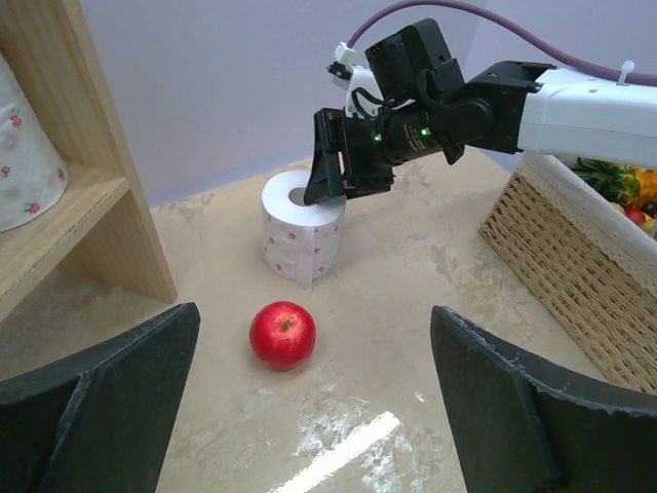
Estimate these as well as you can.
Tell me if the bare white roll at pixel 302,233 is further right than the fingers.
no
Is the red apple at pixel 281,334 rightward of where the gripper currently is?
no
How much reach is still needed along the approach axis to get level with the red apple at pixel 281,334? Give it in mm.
143 millimetres in the pointing direction.
